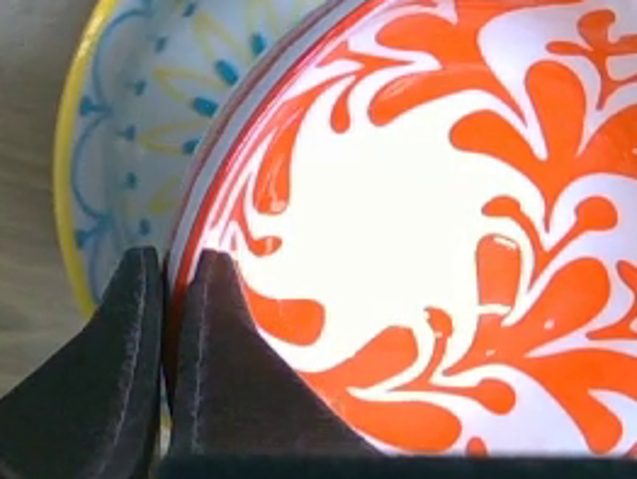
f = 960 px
Depth estimate for the spot at (47, 416), please.
(1) 8.4 cm
(2) 3.1 cm
(3) 13.9 cm
(4) 5.1 cm
Answer:
1
camera to the spot at (577, 122) longer than camera to the spot at (193, 356)?
(1) Yes
(2) No
Answer:
1
What's the depth of the spot at (441, 93) in this frame?
(1) 17.4 cm
(2) 28.7 cm
Answer:
1
Say the depth of the spot at (463, 66).
(1) 136.3 cm
(2) 68.2 cm
(3) 17.1 cm
(4) 34.1 cm
Answer:
3
